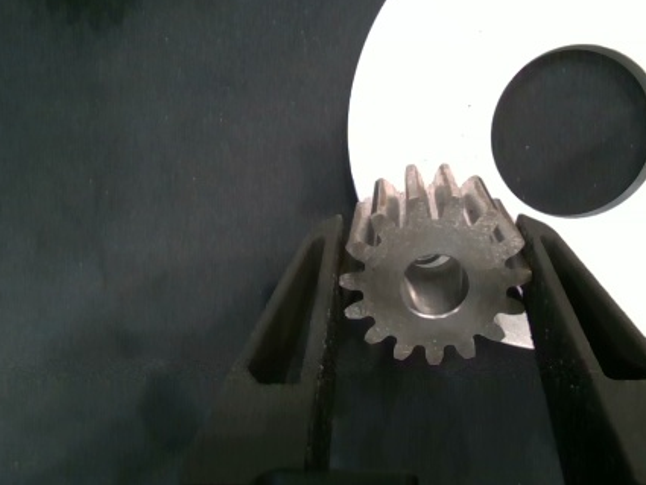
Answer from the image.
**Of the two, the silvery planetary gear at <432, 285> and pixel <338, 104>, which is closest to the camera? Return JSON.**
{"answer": "silvery planetary gear at <432, 285>"}

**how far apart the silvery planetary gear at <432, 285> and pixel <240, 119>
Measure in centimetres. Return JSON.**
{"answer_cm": 9.1}

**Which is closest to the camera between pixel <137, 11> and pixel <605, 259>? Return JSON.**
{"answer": "pixel <605, 259>"}

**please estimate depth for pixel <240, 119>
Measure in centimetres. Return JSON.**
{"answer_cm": 16.8}

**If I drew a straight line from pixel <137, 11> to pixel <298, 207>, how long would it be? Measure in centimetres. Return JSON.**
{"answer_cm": 8.2}

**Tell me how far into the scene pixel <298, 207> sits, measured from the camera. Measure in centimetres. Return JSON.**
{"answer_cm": 16.8}

